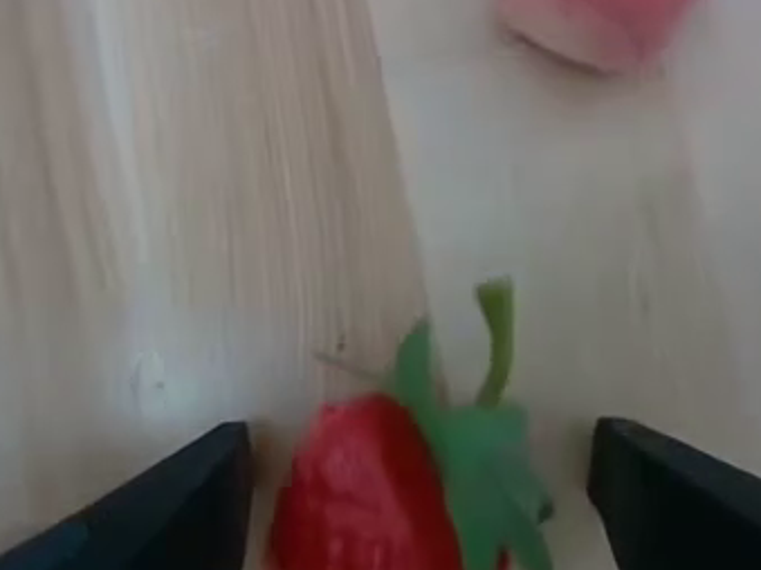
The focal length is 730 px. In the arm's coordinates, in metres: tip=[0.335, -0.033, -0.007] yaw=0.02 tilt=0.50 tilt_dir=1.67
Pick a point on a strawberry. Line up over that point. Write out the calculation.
Strawberry: at (414, 494)
Spot straight below the gripper: (419, 450)
Gap right in the picture ≈ -0.001 m
Gap up in the picture ≈ -0.005 m
Picture right, in the arm's axes = (cos(yaw), sin(yaw)) = (cos(0.02), sin(0.02)) = (1.000, 0.020)
Picture up, in the arm's axes = (-sin(yaw), cos(yaw)) = (-0.020, 1.000)
Move = gap right * picture right + gap up * picture up = -0.001 * (1.000, 0.020) + (-0.005) * (-0.020, 1.000) = (-0.001, -0.005) m
Goal = tip + move = (0.335, -0.033) + (-0.001, -0.005) = (0.334, -0.038) m
Length of the move = sqrt((-0.001)^2 + (-0.005)^2) = 0.005 m
Lined up already (within 0.02 m)? 0.005 < 0.02, so yes
